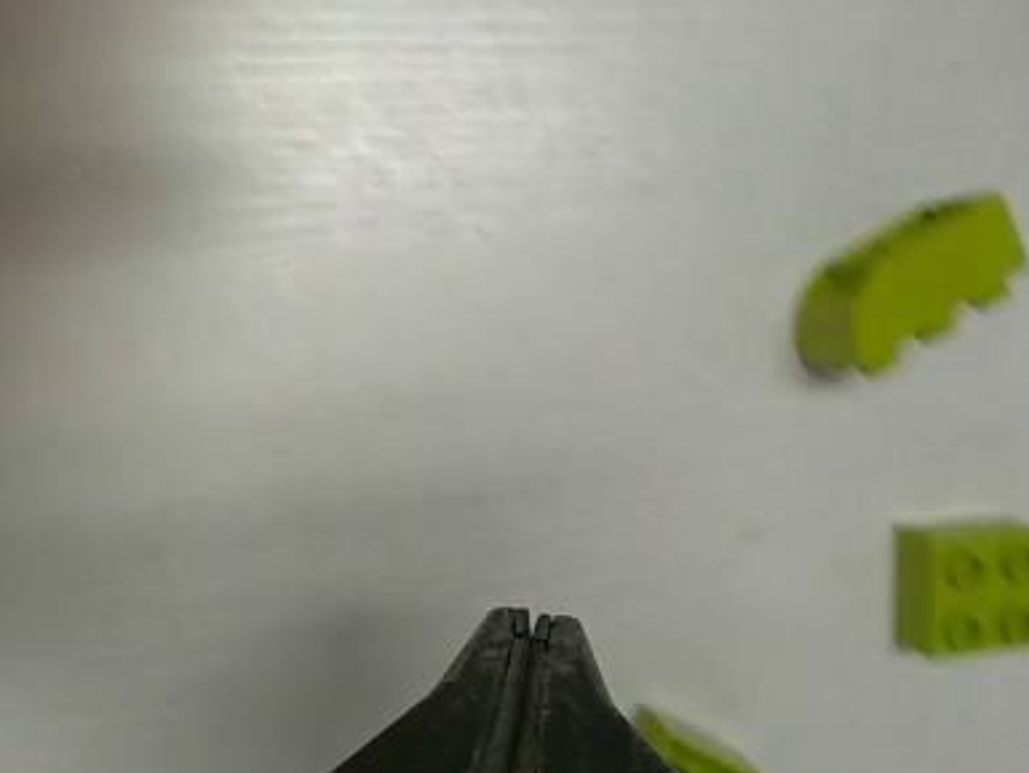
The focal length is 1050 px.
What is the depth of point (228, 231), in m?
0.226
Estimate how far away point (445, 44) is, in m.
0.230
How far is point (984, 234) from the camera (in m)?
0.235
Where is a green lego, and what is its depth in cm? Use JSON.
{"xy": [971, 576], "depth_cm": 26.3}
